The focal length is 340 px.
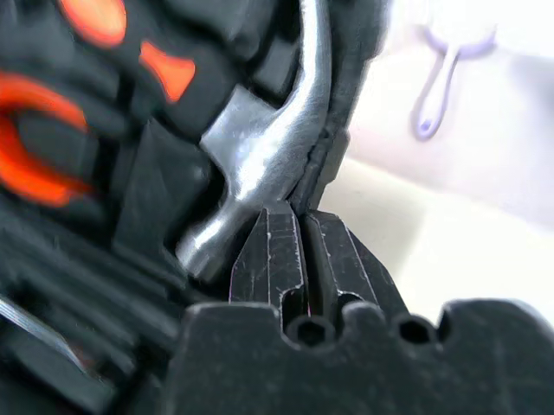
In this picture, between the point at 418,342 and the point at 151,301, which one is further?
the point at 151,301

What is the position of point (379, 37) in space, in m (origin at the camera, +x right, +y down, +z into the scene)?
(0.037, -0.059, 0.120)

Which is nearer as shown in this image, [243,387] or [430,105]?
[243,387]

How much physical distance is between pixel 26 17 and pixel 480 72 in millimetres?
370

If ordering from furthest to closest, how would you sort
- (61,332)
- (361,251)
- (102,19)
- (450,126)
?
(450,126)
(61,332)
(102,19)
(361,251)

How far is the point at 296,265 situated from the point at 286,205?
0.138ft

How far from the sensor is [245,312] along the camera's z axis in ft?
0.21

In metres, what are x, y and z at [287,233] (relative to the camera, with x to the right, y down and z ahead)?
(0.004, 0.007, 0.088)

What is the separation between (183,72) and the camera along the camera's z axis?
12.3cm

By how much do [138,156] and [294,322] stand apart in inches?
3.96

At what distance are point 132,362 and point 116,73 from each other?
0.374 ft

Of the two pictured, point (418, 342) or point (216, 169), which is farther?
point (216, 169)

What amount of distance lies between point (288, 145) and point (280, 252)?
1.96 inches

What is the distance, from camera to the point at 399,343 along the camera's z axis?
56 mm

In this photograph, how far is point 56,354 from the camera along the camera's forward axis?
0.466 feet

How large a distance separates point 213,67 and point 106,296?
0.10 m

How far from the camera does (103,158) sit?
148 mm

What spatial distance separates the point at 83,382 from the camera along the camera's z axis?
0.14 meters

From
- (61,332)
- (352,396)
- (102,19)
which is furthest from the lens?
(61,332)

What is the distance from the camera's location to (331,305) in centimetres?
6.8

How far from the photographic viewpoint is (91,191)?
15.2cm

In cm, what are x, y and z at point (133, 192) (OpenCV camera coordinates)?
(-5.7, -0.6, 14.0)

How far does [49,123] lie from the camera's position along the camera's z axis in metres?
0.14
